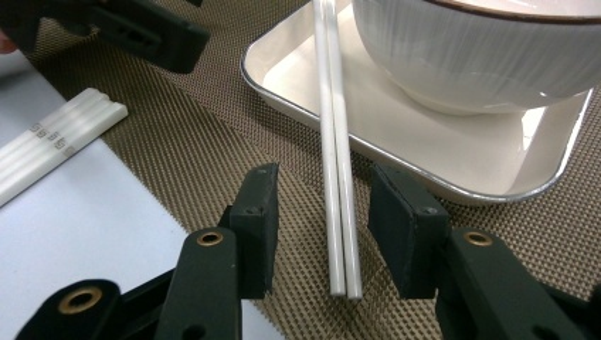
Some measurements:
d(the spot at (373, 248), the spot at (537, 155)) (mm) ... 82
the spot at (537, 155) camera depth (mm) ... 129
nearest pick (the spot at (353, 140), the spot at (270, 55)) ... spot at (353, 140)
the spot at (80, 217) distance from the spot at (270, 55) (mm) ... 123
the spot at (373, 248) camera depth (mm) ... 119
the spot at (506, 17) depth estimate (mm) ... 83
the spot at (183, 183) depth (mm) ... 140
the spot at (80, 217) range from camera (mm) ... 134
